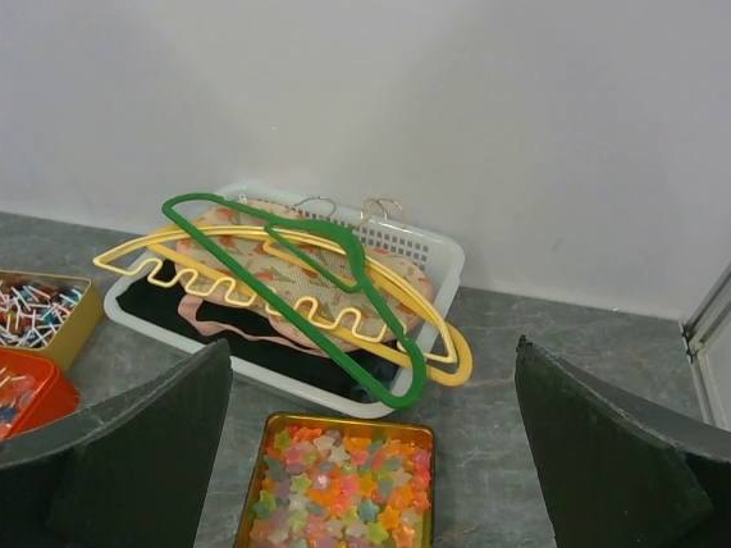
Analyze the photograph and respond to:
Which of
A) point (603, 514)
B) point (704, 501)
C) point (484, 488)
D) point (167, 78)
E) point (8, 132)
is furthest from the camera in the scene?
point (8, 132)

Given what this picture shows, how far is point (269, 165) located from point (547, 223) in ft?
1.190

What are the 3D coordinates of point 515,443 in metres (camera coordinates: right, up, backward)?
(0.162, -0.183, -0.531)

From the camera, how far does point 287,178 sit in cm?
66.8

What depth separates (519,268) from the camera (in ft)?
2.207

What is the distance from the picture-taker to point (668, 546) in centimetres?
7.0

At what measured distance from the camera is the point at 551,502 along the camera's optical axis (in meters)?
0.119

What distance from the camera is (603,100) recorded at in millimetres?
507

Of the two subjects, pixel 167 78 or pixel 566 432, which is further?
pixel 167 78

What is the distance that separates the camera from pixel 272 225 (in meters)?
0.597

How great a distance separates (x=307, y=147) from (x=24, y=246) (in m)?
0.479

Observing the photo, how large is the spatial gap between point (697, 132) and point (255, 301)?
490 mm

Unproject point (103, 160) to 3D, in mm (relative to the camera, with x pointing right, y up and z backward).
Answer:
(-373, 161, -722)

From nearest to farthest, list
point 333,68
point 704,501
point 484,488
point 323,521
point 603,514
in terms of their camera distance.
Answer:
point 704,501
point 603,514
point 323,521
point 484,488
point 333,68

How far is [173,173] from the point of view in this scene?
708mm

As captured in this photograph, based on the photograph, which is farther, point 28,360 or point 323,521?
point 28,360

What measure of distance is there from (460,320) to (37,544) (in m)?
0.614

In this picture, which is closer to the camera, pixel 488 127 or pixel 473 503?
pixel 473 503

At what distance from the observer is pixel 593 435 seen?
95 mm

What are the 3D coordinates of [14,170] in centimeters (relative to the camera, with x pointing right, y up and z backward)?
(-53.6, 15.7, -77.6)

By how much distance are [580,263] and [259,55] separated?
0.467 metres

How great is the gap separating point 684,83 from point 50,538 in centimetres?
58.7

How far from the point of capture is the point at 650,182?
55.2cm
